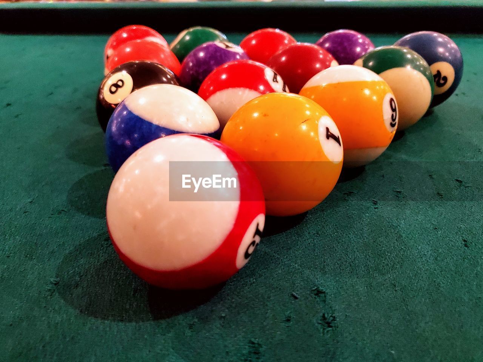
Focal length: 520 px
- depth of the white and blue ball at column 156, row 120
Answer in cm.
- Approx. 26.9 centimetres.
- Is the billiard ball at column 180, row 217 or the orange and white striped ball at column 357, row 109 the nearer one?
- The billiard ball.
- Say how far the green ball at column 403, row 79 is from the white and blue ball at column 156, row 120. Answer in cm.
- Approx. 15.8 centimetres.
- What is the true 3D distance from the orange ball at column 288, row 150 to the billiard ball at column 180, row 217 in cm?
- Approx. 6.6 centimetres.
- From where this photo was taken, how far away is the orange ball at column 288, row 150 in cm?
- Approx. 24.9 centimetres.
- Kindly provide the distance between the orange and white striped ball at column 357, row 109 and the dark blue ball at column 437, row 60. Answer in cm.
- Approx. 11.3 centimetres.
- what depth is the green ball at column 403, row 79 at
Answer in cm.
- Approx. 32.5 centimetres.
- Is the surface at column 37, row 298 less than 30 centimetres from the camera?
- Yes.
